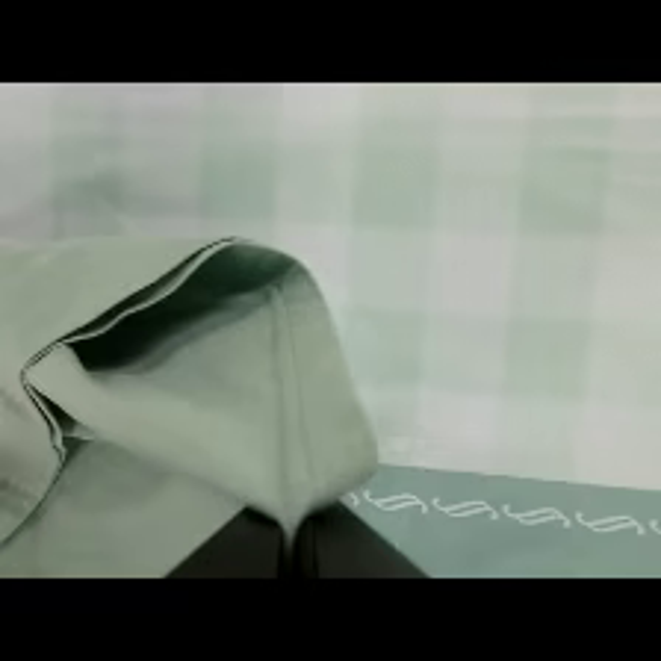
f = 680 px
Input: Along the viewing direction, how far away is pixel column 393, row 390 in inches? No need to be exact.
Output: 14in.
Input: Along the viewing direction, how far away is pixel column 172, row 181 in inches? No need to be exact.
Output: 14in.
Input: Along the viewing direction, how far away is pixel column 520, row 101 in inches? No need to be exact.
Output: 13in.
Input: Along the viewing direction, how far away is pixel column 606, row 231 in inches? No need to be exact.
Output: 13in.
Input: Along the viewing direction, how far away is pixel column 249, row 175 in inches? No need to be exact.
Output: 14in.
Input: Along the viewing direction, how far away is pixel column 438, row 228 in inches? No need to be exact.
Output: 13in.
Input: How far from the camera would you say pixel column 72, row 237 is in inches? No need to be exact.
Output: 14in.
